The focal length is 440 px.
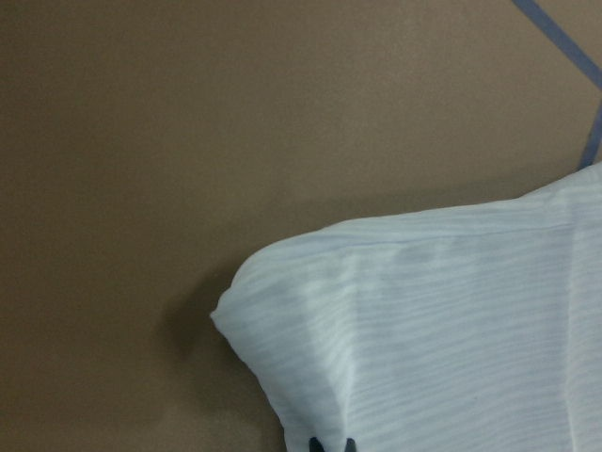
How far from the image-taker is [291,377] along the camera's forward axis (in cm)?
14.8

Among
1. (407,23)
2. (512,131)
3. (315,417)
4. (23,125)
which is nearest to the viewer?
(23,125)

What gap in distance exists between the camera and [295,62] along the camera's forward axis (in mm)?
165

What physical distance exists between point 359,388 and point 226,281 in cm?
6.8

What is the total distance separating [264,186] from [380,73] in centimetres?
7.0

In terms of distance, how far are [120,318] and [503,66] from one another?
197 mm

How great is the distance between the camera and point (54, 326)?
135 mm

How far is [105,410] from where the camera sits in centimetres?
14.0

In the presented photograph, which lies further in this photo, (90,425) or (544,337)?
(544,337)

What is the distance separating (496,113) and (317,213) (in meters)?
0.104

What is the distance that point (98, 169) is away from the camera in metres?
0.139

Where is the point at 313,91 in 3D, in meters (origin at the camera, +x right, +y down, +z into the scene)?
(0.005, -0.053, 0.168)

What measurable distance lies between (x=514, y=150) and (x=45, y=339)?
0.687 ft

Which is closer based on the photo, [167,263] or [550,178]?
[167,263]

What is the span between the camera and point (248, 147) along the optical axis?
158 millimetres

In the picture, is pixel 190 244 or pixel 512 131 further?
pixel 512 131

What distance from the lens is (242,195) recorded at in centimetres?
15.8

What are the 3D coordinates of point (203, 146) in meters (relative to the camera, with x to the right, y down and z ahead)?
(-0.034, -0.029, 0.152)

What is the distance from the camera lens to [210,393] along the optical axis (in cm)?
15.4

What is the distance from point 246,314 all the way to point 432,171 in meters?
0.104

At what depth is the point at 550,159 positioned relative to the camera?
0.220 metres

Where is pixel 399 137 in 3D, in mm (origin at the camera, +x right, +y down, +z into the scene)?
(41, -39, 185)

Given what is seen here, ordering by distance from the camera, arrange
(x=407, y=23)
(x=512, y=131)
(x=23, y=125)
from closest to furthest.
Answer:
(x=23, y=125)
(x=407, y=23)
(x=512, y=131)
